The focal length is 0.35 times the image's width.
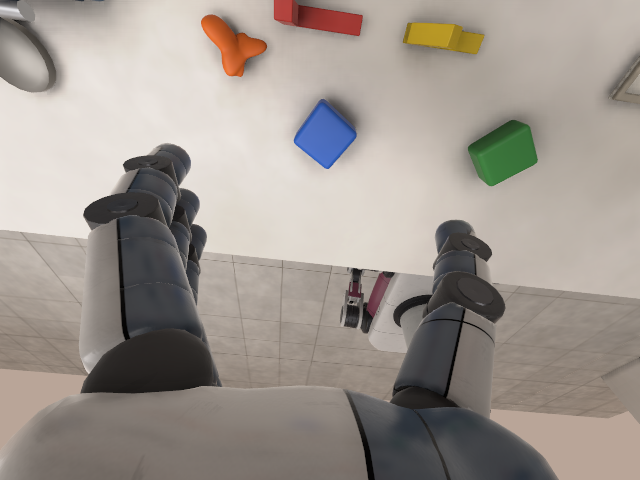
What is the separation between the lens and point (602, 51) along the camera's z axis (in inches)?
8.66

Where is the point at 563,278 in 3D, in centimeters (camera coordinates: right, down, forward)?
(40.8, 6.5, 40.2)

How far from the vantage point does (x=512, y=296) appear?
5.193 feet

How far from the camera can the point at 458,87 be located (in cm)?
24.1

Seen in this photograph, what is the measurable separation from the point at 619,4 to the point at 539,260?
30.6cm

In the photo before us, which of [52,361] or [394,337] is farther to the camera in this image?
[52,361]

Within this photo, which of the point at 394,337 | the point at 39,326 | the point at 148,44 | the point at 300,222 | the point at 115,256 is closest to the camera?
the point at 115,256

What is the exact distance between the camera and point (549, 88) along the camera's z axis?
0.239 m

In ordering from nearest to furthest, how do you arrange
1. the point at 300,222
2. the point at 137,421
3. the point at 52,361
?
1. the point at 137,421
2. the point at 300,222
3. the point at 52,361

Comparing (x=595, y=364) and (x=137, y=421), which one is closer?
(x=137, y=421)

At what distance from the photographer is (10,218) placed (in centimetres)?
36.2

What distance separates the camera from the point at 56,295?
1.737 meters

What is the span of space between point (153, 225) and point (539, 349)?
282.1 cm

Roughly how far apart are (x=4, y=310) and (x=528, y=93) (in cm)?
321.9

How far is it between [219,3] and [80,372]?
3795 mm

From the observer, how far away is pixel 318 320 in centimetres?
182.6

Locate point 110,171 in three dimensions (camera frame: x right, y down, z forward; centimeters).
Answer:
(-27.0, -8.8, 30.9)

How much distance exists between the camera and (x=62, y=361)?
2420 mm

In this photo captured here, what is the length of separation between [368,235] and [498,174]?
0.556 feet

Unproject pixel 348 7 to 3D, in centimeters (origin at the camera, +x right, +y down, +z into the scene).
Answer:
(2.5, -20.1, 20.7)

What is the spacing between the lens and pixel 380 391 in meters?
2.631

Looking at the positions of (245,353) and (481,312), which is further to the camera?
(245,353)

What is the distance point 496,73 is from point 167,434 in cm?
33.4
